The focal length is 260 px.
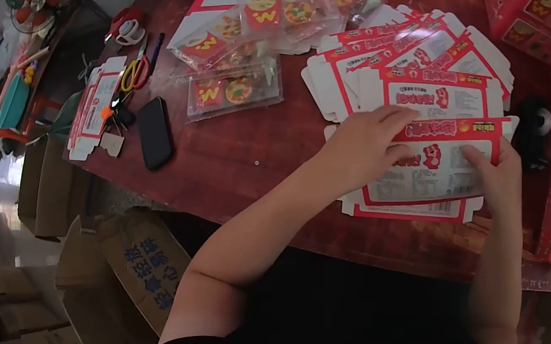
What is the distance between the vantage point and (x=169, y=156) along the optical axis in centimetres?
52.6

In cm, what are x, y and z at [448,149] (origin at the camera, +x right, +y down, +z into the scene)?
(22.1, -3.1, 28.1)

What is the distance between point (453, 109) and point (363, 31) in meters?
0.223

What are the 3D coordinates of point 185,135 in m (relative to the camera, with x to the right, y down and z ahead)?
(-0.195, -0.078, 0.537)

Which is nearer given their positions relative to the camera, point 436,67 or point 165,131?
point 436,67

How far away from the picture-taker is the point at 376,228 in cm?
40.9

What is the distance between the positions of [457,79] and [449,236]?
0.283 m

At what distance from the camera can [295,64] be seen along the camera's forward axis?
48.3cm

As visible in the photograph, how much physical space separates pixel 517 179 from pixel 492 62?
0.268 m

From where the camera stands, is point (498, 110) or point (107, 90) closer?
point (498, 110)

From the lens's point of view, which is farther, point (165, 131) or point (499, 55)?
point (165, 131)

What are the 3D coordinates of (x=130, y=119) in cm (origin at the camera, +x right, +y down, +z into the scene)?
(-37.5, -13.3, 58.1)

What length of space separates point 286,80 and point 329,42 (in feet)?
0.370

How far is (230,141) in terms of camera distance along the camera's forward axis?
49.9 centimetres

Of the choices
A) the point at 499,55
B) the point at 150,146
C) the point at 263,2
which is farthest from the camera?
the point at 150,146

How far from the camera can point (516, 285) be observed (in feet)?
0.700

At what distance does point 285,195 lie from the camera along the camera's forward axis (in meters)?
0.294

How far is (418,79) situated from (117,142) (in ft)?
2.233

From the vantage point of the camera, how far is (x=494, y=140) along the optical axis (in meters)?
0.242

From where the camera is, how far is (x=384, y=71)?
0.396 m

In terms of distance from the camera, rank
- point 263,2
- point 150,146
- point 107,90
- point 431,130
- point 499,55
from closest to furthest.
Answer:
point 431,130 → point 499,55 → point 263,2 → point 150,146 → point 107,90

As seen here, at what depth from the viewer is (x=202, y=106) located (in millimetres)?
512

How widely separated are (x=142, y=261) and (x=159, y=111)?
37.6cm
